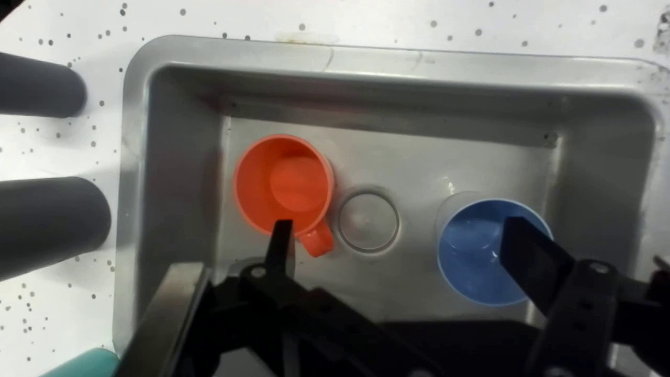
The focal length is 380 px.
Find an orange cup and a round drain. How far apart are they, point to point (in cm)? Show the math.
Orange cup: at (282, 177), depth ~ 25.8 cm
Round drain: at (368, 215), depth ~ 25.3 cm
Difference across the image ~ 6.3 cm
Depth difference = 25.8 - 25.3 = 0.5 cm
Straight-line distance = sqrt(difference across the image**2 + depth difference**2) = sqrt(6.3**2 + 0.5**2) = 6.3 cm
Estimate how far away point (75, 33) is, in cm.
20.7
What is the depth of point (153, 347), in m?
0.081
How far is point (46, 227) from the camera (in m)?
0.177
